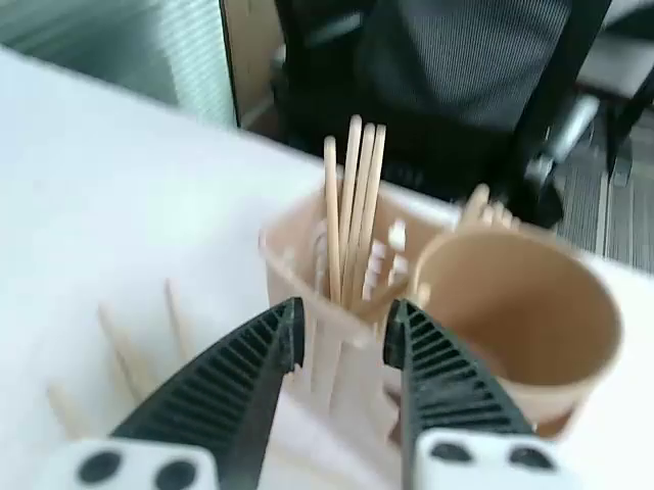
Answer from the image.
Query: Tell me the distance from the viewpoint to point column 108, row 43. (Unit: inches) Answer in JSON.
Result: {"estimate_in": 31.9}
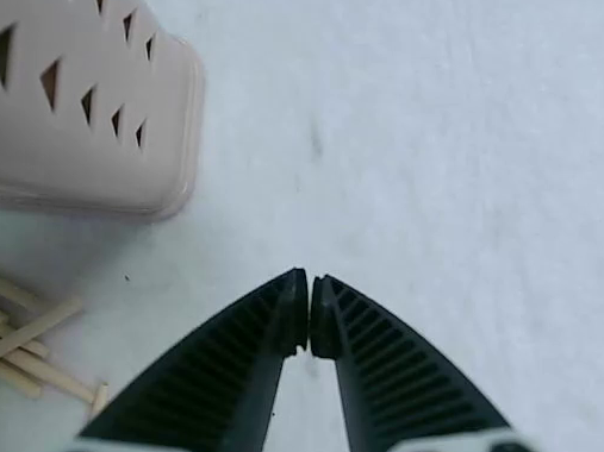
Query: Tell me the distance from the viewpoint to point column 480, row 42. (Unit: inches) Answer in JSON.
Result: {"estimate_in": 8.4}
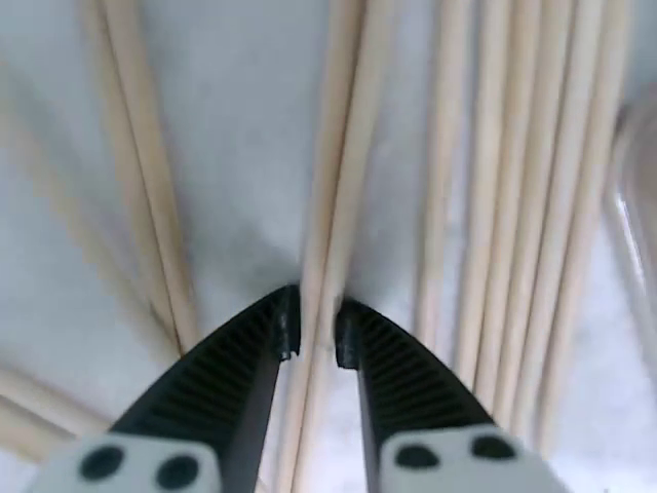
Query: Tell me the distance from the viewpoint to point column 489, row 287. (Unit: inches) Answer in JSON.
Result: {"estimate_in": 5.2}
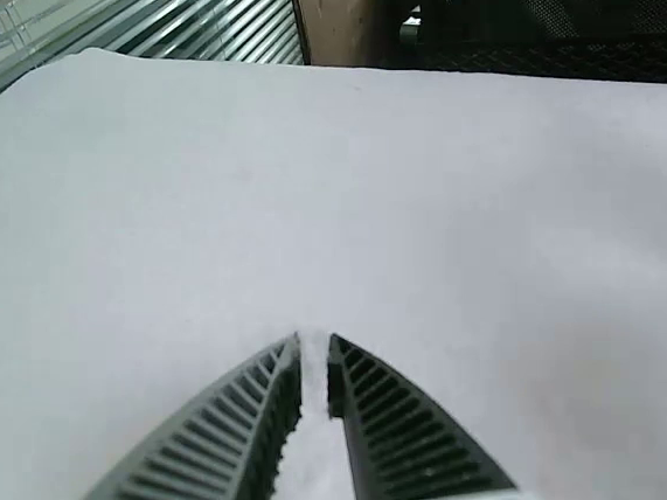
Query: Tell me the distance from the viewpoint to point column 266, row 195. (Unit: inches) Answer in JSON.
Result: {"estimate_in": 13.4}
